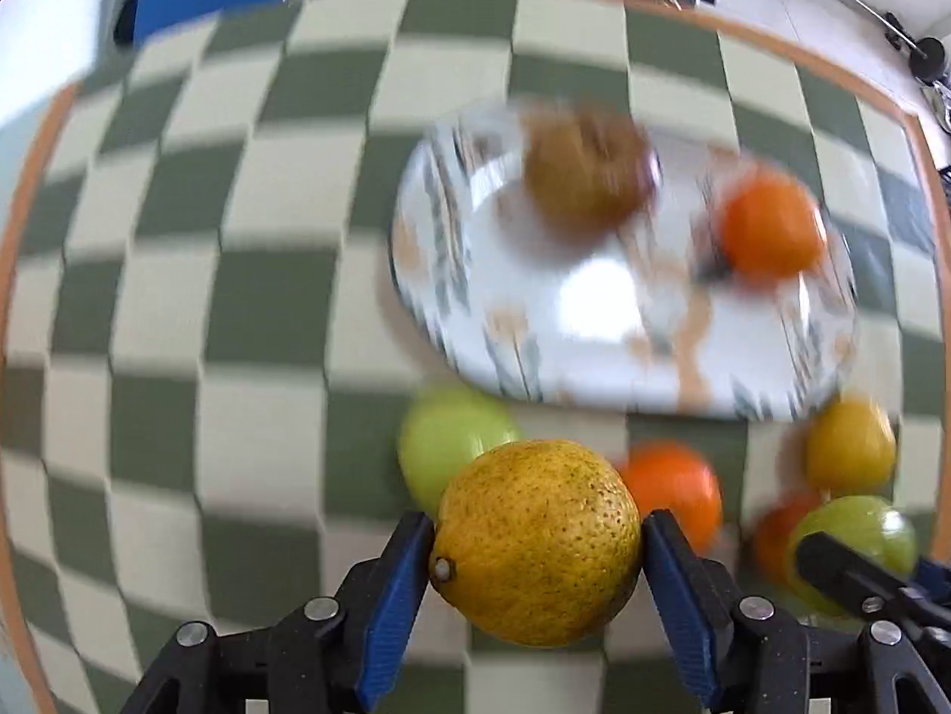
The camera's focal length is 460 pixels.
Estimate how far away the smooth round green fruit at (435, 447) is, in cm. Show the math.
True size ≈ 5.1 cm
Edges: (403, 477), (492, 397)
Size in the image = sqrt((492 - 403)^2 + (477 - 397)^2) = 120 px
Depth = focal length * true size / size in the image = 460 * 5.1 / 120 = 19.6 cm
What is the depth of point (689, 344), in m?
0.241
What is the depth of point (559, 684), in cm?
23.4
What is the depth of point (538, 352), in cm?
22.4
